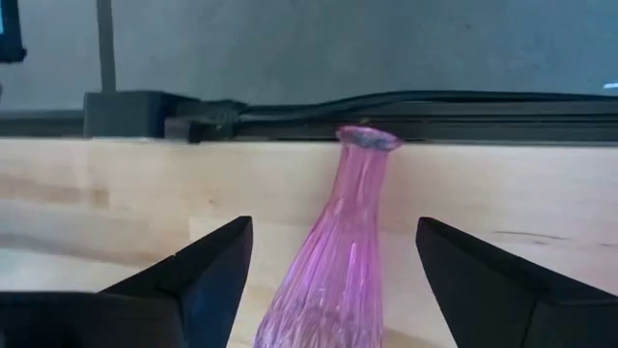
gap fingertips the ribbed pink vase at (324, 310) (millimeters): 58
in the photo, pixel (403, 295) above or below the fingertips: below
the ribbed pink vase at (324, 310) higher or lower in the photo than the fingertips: lower
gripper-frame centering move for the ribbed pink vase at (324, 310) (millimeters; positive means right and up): -4, -54
